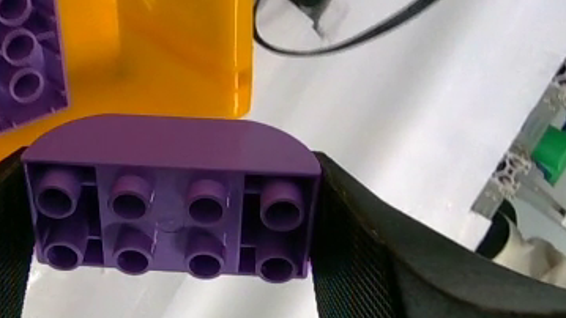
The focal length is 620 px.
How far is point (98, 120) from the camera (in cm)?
14.0
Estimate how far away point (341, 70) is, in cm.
40.5
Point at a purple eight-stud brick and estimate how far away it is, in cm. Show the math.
Pixel: (171, 211)
Edge pixels: (167, 272), (176, 118)
Size in pixels = √((176 - 167)² + (272 - 118)²) = 154 px
Real size ≈ 3.3 cm
Depth = focal length × real size / size in pixels = 620 × 3.3 / 154 = 13.3 cm
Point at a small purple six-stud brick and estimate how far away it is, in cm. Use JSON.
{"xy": [14, 41], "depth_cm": 22.2}
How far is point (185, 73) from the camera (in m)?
0.240
